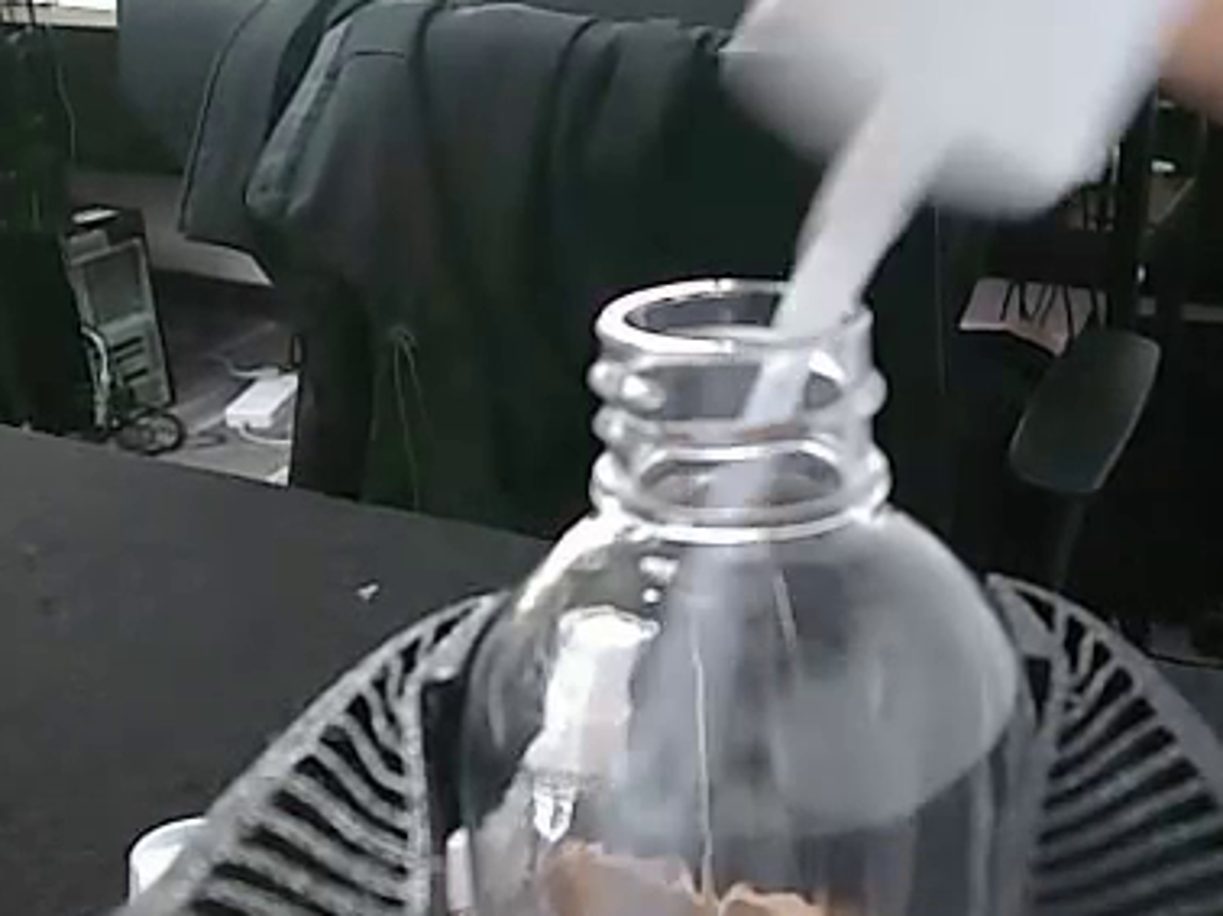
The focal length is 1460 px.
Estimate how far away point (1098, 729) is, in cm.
10.8
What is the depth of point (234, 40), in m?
0.729
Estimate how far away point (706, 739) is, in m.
0.107
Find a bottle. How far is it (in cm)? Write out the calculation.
Location: (749, 746)
Endpoints: (467, 723), (1030, 723)
Apparent size = 1030 - 467 = 563 px
Physical size ≈ 4.3 cm
Distance from the camera = focal length * physical size / apparent size = 1460 * 4.3 / 563 = 11.2 cm
